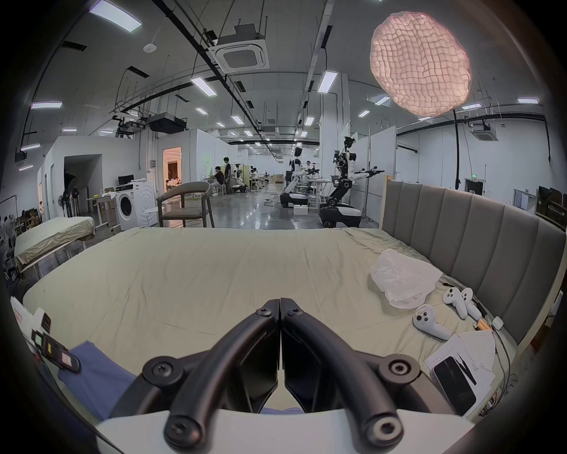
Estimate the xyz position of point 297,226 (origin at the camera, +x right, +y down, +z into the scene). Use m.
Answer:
(0.232, -0.011, 2.769)

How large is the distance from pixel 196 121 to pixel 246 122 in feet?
8.039

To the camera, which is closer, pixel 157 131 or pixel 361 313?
pixel 361 313

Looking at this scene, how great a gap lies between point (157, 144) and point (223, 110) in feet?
11.635

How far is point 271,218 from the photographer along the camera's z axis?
10.827 ft

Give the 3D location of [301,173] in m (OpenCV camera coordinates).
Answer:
(0.422, -1.289, 3.900)

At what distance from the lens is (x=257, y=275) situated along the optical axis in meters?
0.566

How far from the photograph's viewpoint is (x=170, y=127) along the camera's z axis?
5.172 m

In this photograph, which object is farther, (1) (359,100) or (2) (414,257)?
(1) (359,100)

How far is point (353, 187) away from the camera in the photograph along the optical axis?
12.886ft

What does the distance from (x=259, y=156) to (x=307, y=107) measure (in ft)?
10.283

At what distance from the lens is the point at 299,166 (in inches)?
154.22

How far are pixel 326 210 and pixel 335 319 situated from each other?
2.345 m

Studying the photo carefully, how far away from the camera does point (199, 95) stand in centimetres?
507.4

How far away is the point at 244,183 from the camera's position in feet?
23.105

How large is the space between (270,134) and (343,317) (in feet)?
27.479

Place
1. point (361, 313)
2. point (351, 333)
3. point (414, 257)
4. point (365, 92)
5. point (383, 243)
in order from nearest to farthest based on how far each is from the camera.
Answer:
1. point (351, 333)
2. point (361, 313)
3. point (414, 257)
4. point (383, 243)
5. point (365, 92)

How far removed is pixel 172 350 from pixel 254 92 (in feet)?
26.728

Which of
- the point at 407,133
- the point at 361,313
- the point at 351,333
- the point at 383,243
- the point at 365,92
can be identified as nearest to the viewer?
the point at 351,333

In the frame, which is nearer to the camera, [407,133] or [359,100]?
[359,100]

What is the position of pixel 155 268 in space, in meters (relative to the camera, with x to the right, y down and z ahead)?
(-0.513, 0.165, 0.533)

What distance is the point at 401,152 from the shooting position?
6.713 meters

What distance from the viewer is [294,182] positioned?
4.092m
